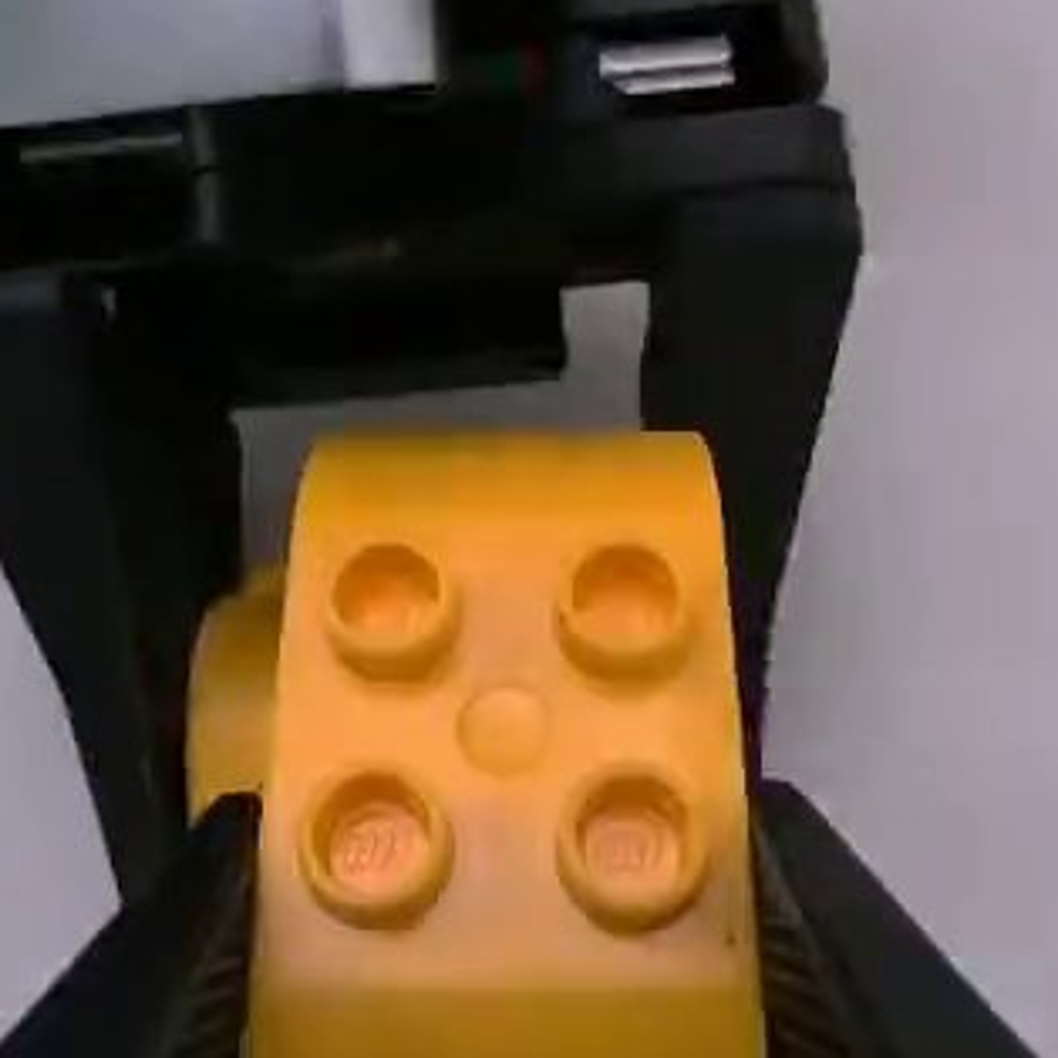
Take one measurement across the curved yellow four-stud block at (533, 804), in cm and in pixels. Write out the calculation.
True span ~ 3.1 cm
Edge pixels: (262, 819), (746, 793)
Span in pixels = sqrt((746 - 262)**2 + (819 - 793)**2) = 485 px
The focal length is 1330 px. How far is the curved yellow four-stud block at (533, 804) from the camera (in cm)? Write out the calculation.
Distance from the camera = focal length * true span / span in pixels = 1330 * 3.1 / 485 = 8.5 cm
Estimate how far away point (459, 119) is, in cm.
13.7
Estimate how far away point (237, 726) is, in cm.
14.0
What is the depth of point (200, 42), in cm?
8.1
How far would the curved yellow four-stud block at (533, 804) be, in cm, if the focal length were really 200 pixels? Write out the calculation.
Distance from the camera = focal length * true span / span in pixels = 200 * 3.1 / 485 = 1.3 cm
